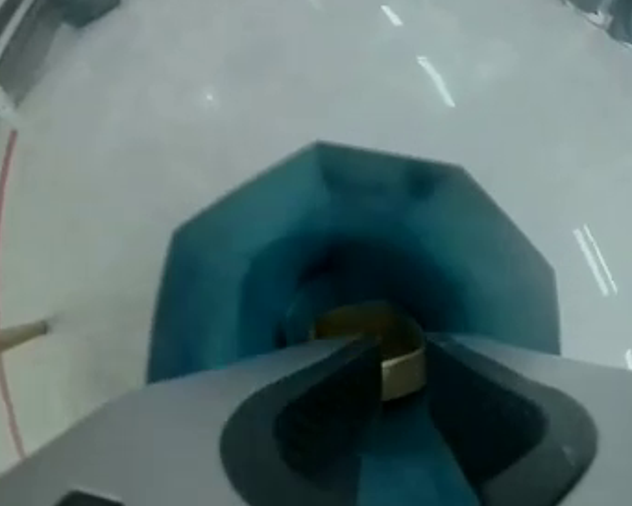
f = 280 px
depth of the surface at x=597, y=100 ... 530 millimeters.
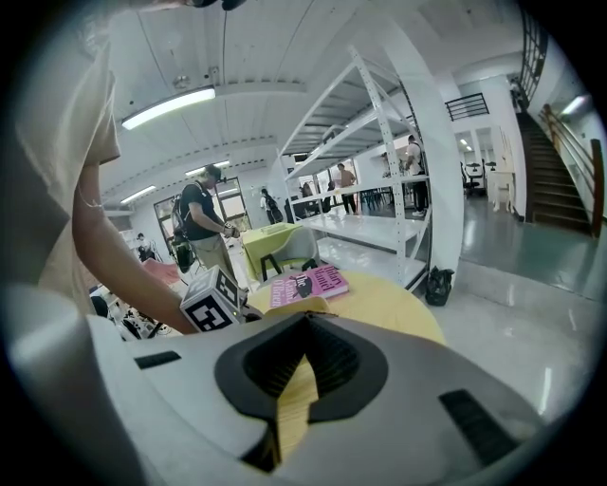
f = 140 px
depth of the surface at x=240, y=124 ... 2343 millimeters.
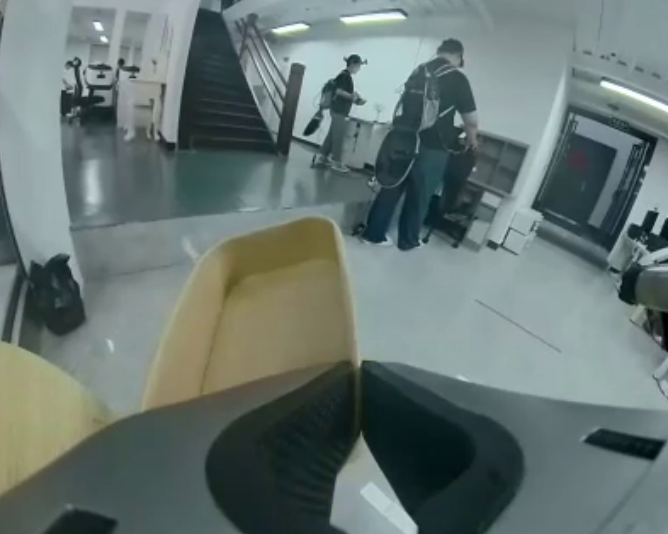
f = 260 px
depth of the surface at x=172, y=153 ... 2348 millimeters.
